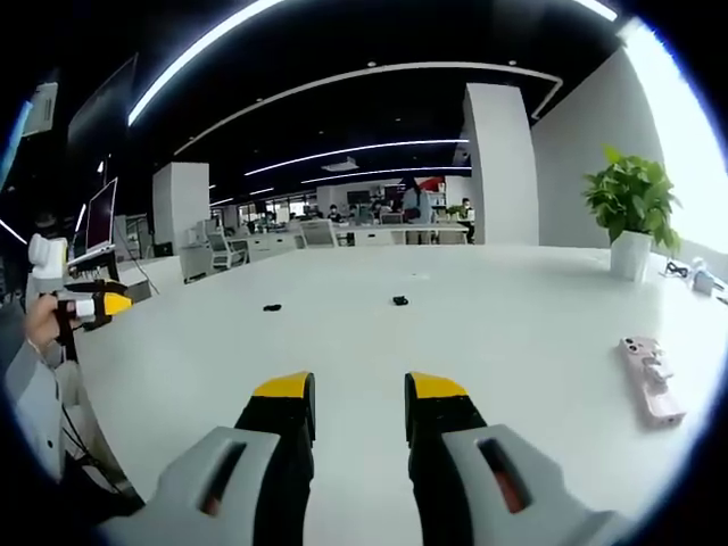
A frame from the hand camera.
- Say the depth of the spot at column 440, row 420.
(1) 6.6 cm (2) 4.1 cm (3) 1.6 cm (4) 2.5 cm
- (1) 6.6 cm
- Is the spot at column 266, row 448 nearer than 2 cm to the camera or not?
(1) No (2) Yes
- (1) No
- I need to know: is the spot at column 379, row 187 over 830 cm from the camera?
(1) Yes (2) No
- (2) No
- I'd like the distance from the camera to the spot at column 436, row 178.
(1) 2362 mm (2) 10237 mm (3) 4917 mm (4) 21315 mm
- (3) 4917 mm
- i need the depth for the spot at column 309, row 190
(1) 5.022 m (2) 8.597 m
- (1) 5.022 m
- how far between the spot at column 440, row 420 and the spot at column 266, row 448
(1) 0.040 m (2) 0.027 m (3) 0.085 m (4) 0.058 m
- (4) 0.058 m
